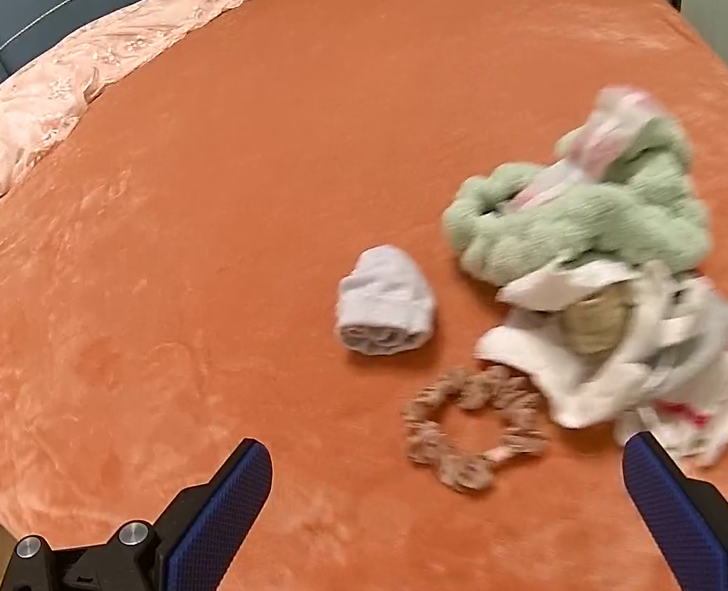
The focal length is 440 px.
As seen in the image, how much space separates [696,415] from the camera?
0.180 meters

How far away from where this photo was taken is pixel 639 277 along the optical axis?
195 millimetres

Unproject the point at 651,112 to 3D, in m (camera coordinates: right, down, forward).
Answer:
(0.166, -0.113, 0.205)

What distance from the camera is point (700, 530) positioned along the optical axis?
57 mm

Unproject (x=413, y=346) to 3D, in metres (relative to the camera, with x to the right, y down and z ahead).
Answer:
(0.031, 0.031, 0.269)

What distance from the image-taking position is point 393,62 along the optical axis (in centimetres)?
59.6

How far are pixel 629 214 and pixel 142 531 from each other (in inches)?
9.36

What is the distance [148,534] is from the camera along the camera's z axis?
0.238 ft

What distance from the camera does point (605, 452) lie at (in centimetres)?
20.4

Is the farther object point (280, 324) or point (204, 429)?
point (280, 324)

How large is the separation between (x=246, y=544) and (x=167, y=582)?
17.7 centimetres

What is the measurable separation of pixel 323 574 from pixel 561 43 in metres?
0.741

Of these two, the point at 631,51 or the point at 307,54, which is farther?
the point at 307,54

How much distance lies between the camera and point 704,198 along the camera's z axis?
306mm

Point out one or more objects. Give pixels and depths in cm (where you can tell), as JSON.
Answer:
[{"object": "brown scrunchie", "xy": [475, 429], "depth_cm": 23.4}, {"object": "green knitted cloth", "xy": [578, 212], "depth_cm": 20.4}, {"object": "rolled grey sock", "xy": [386, 311], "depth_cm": 25.6}, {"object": "orange bed", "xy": [300, 169], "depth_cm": 44.6}, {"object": "pink quilt", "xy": [15, 133]}]

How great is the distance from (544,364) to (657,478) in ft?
0.488

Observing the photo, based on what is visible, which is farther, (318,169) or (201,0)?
(201,0)

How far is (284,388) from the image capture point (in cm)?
28.0
